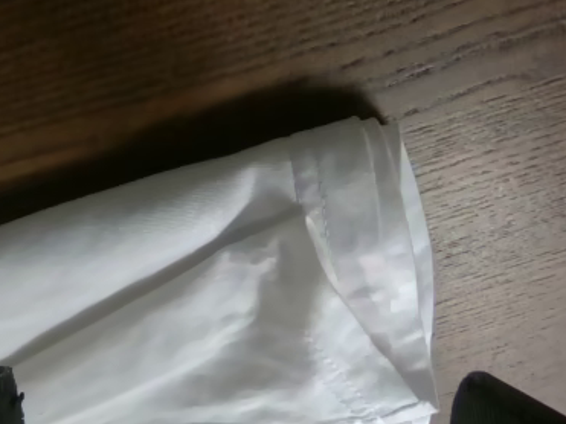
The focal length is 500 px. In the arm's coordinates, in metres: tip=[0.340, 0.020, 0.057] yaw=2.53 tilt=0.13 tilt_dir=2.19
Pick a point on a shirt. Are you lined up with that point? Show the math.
Shirt: pixel (209, 339)
Spot straight below the gripper: (216, 264)
Gap right in the image ≈ -0.002 m
Gap up in the image ≈ -0.026 m
Image right, in the arm's axes = (cos(yaw), sin(yaw)) = (cos(2.53), sin(2.53)) = (-0.819, 0.574)
Image up, in the arm's axes = (-sin(yaw), cos(yaw)) = (-0.574, -0.819)
Move = gap right × image right + gap up × image up = -0.002 × (-0.819, 0.574) + (-0.026) × (-0.574, -0.819) = (0.017, 0.020) m
New position = tip + move = (0.340, 0.020) + (0.017, 0.020) = (0.357, 0.040) m
Distance to move = √(0.017² + 0.020²) = 0.026 m
Lined up (within 0.02 m)? 0.026 ≥ 0.02, so no
